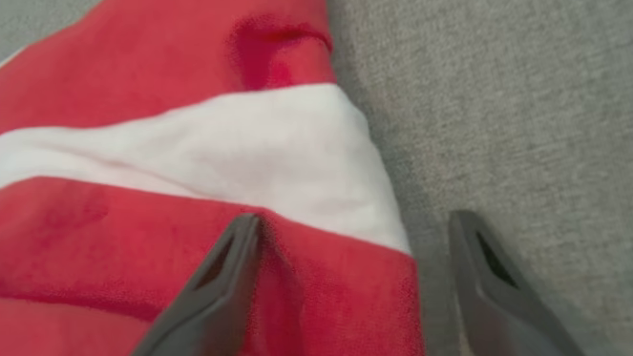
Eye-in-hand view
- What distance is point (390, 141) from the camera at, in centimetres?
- 10.0 cm
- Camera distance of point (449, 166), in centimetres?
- 9.2 cm
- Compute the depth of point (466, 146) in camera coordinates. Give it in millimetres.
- 91 mm
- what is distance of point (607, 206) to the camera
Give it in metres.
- 0.078 m
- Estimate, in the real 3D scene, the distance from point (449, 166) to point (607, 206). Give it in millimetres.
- 28 mm
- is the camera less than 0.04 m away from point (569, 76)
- No
